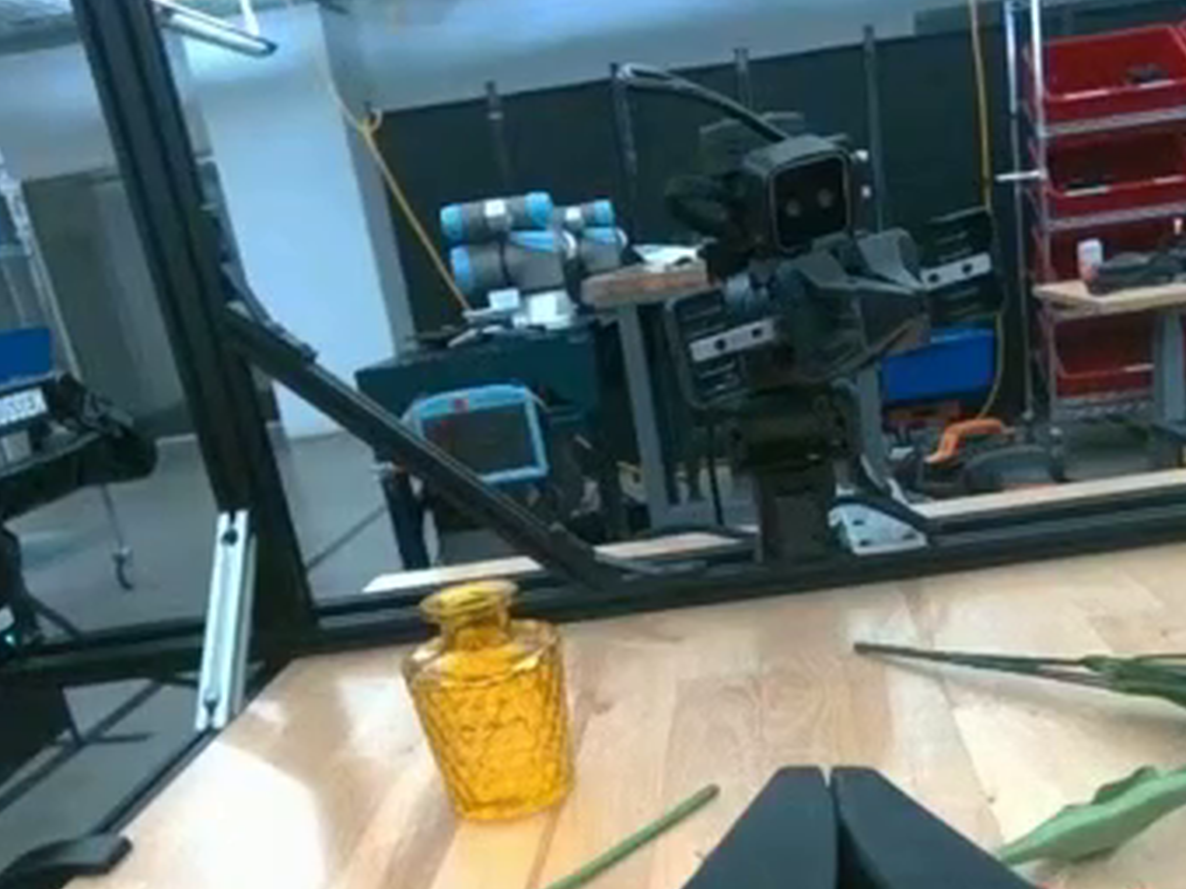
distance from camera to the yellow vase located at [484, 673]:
49.4cm
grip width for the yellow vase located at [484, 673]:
6.5cm
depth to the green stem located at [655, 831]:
48.5cm
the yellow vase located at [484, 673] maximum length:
10.8cm
